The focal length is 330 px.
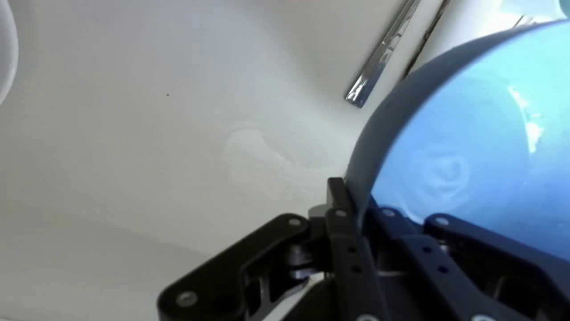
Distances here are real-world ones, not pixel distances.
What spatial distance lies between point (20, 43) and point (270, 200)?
217 mm

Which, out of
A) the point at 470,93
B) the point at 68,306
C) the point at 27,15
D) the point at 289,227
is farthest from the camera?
the point at 68,306

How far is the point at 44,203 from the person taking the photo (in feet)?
0.841

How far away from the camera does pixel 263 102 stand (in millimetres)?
271

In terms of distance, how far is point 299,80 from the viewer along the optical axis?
0.891 feet

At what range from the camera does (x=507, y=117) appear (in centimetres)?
18.6

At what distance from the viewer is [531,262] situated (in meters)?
0.098

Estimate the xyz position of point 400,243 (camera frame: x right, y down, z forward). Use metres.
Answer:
(0.035, 0.025, 0.103)

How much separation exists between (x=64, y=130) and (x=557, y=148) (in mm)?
328

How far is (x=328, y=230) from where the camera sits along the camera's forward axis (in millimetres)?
114

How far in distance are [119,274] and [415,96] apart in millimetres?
285

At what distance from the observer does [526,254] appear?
0.103 meters

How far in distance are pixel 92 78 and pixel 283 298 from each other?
216 millimetres

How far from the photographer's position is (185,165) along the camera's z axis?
27.2 centimetres

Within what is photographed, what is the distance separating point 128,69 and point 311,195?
0.611ft

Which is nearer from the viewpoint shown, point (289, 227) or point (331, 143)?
point (289, 227)

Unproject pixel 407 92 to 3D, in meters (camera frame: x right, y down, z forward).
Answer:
(0.048, -0.028, 0.131)

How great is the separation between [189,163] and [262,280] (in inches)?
7.49

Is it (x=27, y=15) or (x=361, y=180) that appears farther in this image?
(x=27, y=15)

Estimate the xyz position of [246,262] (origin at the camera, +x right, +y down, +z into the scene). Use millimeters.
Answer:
(-13, 30, 98)

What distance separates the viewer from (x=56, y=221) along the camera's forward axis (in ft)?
0.862

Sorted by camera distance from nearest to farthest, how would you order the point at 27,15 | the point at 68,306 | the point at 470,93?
the point at 470,93 < the point at 27,15 < the point at 68,306

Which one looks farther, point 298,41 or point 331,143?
point 331,143
